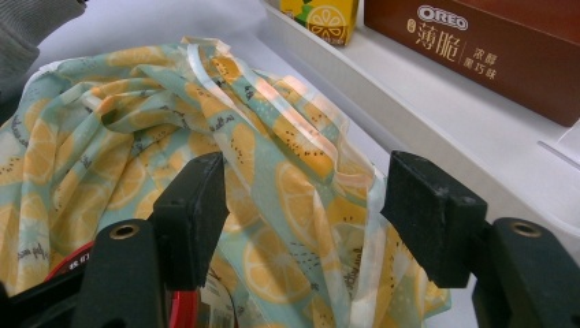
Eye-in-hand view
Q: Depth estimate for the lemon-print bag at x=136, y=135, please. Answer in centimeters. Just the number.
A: 23.8
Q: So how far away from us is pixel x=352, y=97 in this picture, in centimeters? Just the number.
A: 23.4
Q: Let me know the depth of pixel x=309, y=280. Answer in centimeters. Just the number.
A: 12.7
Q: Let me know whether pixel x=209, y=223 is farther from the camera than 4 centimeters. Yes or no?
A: yes
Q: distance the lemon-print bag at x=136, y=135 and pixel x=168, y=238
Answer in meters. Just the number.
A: 0.197
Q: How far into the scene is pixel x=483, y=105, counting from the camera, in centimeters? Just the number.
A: 21.8
